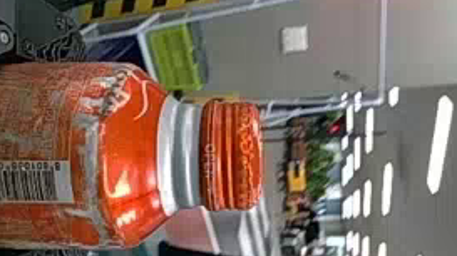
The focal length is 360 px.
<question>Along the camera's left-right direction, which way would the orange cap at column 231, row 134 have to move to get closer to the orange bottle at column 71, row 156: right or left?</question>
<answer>left</answer>
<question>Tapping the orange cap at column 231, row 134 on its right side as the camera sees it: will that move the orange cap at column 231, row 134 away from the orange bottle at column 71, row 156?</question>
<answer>no</answer>
